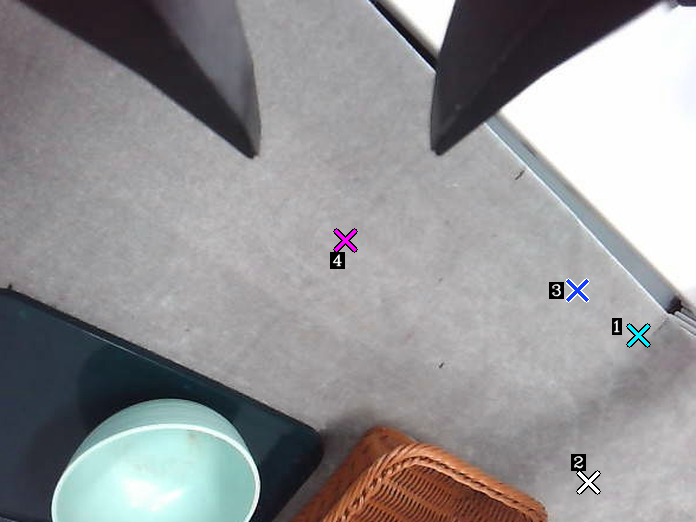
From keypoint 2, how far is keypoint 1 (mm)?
It comes to 173 mm.
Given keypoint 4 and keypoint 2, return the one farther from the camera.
Keypoint 2 is the more distant one.
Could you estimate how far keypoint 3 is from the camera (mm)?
Its depth is about 434 mm.
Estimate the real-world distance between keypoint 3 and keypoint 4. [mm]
~206 mm
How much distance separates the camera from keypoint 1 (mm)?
Depth: 475 mm.
